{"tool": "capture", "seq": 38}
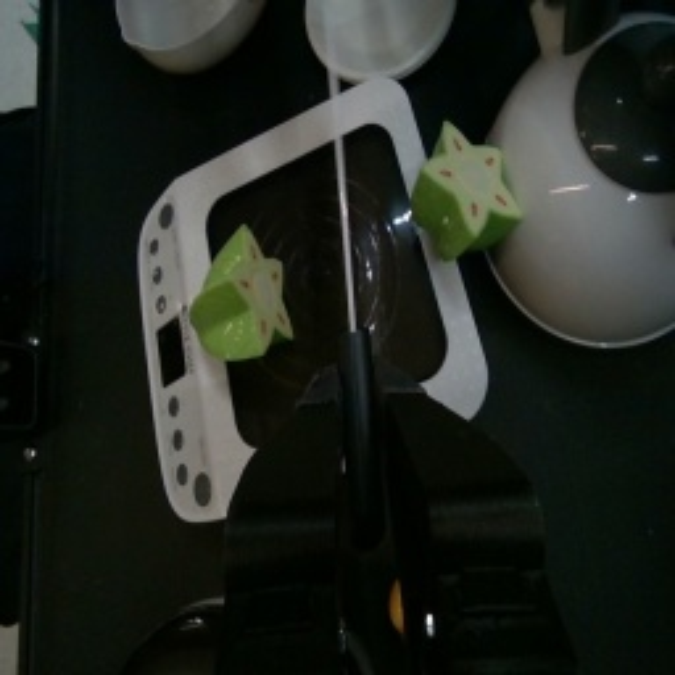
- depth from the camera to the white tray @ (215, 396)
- 219 millimeters
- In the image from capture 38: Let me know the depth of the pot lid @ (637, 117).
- 158 millimeters
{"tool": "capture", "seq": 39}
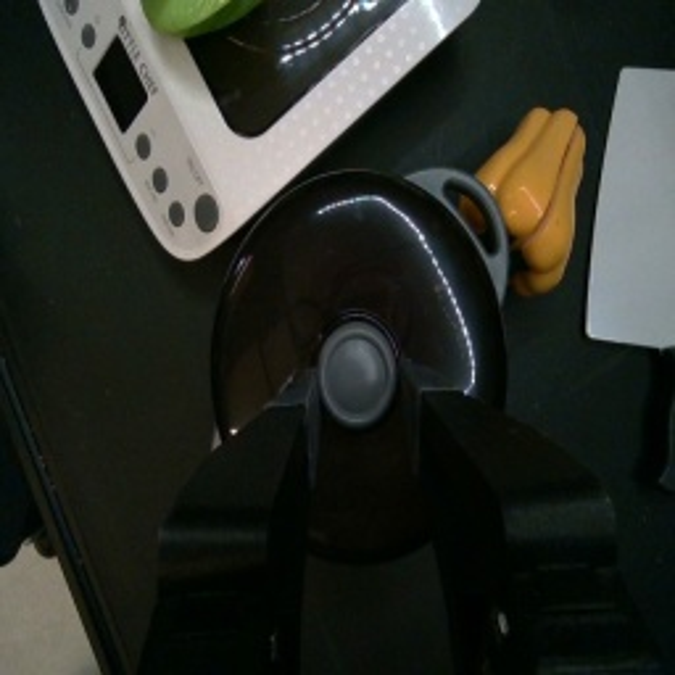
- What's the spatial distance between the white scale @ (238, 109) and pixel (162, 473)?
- 146 millimeters
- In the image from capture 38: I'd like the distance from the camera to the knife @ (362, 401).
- 113 millimeters
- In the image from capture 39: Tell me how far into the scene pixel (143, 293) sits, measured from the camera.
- 222 millimeters
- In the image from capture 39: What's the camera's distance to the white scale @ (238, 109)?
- 186 millimeters
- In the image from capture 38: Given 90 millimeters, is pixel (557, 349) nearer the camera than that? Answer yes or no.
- no
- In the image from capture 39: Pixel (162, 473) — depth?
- 222 millimeters
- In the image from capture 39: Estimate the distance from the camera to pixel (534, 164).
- 178 millimeters
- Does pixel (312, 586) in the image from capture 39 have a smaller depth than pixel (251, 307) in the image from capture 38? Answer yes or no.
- no
